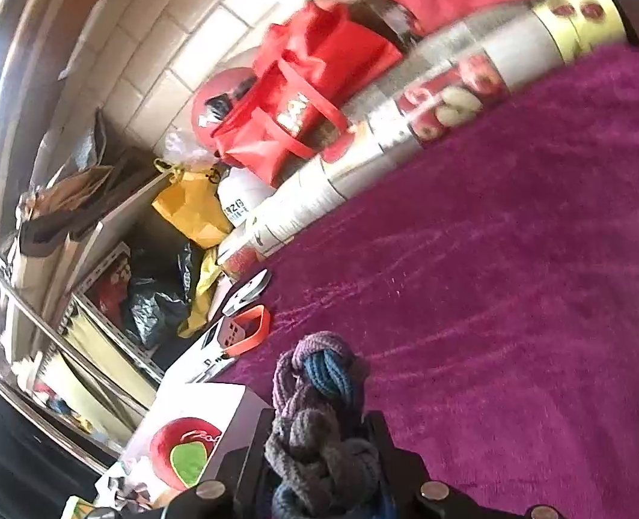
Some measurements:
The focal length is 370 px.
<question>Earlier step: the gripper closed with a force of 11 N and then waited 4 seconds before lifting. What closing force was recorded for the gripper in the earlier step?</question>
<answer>11 N</answer>
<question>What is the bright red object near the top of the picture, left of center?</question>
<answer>It is a shiny red bag with handles.</answer>
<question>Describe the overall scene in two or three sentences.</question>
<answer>A tilted view shows a gripper holding a bundle of knotted fabric or yarn over a surface covered in purple velvety cloth. Bags, a long roll with food pictures on it and other household items are crowded along the far edge. Shelves packed with more items stand on the left, with a tiled wall behind.</answer>
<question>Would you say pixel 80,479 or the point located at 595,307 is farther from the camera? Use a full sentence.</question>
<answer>Between pixel 80,479 and the point located at 595,307, the greater distance from the camera belongs to pixel 80,479.</answer>
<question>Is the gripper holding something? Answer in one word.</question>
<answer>Yes</answer>
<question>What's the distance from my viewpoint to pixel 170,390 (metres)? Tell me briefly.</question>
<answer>The camera depth at pixel 170,390 is 0.44m.</answer>
